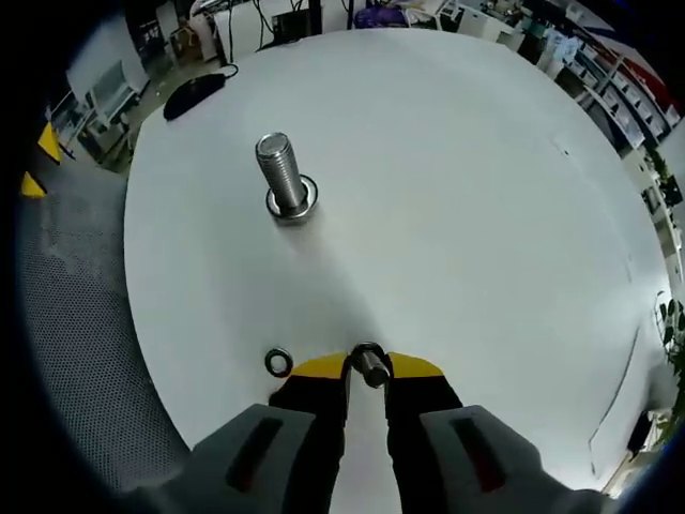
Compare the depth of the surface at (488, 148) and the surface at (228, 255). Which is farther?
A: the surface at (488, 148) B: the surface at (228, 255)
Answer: A: the surface at (488, 148)
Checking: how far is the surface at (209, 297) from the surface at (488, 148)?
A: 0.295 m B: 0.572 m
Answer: A: 0.295 m
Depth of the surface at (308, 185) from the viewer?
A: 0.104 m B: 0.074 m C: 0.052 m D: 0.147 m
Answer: D: 0.147 m
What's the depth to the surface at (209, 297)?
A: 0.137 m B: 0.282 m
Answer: A: 0.137 m
